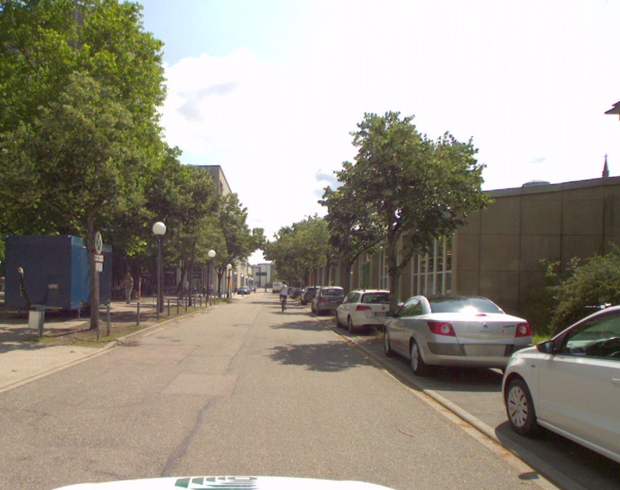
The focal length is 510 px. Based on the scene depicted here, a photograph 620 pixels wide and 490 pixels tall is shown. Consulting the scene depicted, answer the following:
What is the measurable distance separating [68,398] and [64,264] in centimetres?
1151

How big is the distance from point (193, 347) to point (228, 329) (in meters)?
5.51

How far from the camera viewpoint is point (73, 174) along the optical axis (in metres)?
14.0

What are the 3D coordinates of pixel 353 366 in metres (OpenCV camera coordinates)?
(0.77, 2.41, 10.35)

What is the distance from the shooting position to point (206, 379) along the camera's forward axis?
8.30 meters

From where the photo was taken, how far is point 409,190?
1457cm

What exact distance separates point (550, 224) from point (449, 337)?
1223 cm

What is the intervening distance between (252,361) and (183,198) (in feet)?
39.2

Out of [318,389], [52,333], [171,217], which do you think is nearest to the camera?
[318,389]

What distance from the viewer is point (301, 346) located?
45.0 ft

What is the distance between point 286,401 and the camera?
6.81 metres

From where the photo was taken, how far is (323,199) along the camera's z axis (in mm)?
22833

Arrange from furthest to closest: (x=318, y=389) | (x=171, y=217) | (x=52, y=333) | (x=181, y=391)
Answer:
1. (x=171, y=217)
2. (x=52, y=333)
3. (x=318, y=389)
4. (x=181, y=391)

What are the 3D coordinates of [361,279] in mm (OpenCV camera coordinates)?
(3523, 2717, 40458)

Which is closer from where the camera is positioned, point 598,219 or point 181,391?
point 181,391

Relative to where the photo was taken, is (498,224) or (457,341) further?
(498,224)

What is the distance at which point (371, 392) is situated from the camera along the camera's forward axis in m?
7.60

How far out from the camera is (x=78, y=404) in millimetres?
6050

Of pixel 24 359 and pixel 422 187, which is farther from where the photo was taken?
pixel 422 187

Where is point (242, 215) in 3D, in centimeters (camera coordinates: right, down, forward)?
(-711, -287, 5032)

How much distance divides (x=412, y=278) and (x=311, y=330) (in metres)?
8.88

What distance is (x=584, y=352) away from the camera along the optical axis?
4979 mm

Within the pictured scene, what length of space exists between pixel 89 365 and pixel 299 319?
670 inches
